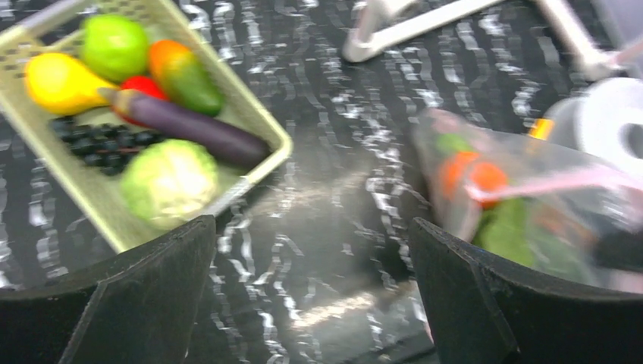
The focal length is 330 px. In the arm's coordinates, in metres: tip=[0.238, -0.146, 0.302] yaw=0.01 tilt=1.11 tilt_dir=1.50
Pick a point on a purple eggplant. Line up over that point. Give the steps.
Purple eggplant: pixel (237, 148)
Where the gripper would land: (277, 248)
Offset right in the image ≈ -0.053 m
Offset up in the image ≈ 0.116 m
Image right, in the arm's axes = (cos(yaw), sin(yaw)) = (cos(0.01), sin(0.01)) = (1.000, 0.010)
Image up, in the arm's axes = (-sin(yaw), cos(yaw)) = (-0.010, 1.000)
Move = offset right × image right + offset up × image up = -0.053 × (1.000, 0.010) + 0.116 × (-0.010, 1.000) = (-0.054, 0.115) m
New position = tip + move = (0.238, -0.146) + (-0.054, 0.115) = (0.184, -0.031) m
Distance to move = √((-0.054)² + 0.115²) = 0.127 m
Already lined up (within 0.02 m)? 0.127 ≥ 0.02, so no
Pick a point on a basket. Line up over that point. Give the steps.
Basket: pixel (27, 117)
Where the gripper would land: (277, 248)
Offset right in the image ≈ -0.278 m
Offset up in the image ≈ 0.137 m
Image right, in the arm's axes = (cos(yaw), sin(yaw)) = (cos(0.01), sin(0.01)) = (1.000, 0.010)
Image up, in the arm's axes = (-sin(yaw), cos(yaw)) = (-0.010, 1.000)
Move = offset right × image right + offset up × image up = -0.278 × (1.000, 0.010) + 0.137 × (-0.010, 1.000) = (-0.279, 0.134) m
New position = tip + move = (0.238, -0.146) + (-0.279, 0.134) = (-0.041, -0.012) m
Distance to move = √((-0.279)² + 0.134²) = 0.310 m
Already lined up (within 0.02 m)? 0.310 ≥ 0.02, so no
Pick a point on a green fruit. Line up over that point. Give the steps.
Green fruit: pixel (117, 42)
Where the gripper would land: (277, 248)
Offset right in the image ≈ -0.192 m
Offset up in the image ≈ 0.226 m
Image right, in the arm's axes = (cos(yaw), sin(yaw)) = (cos(0.01), sin(0.01)) = (1.000, 0.010)
Image up, in the arm's axes = (-sin(yaw), cos(yaw)) = (-0.010, 1.000)
Move = offset right × image right + offset up × image up = -0.192 × (1.000, 0.010) + 0.226 × (-0.010, 1.000) = (-0.194, 0.224) m
New position = tip + move = (0.238, -0.146) + (-0.194, 0.224) = (0.044, 0.078) m
Distance to move = √((-0.194)² + 0.224²) = 0.296 m
Already lined up (within 0.02 m)? 0.296 ≥ 0.02, so no
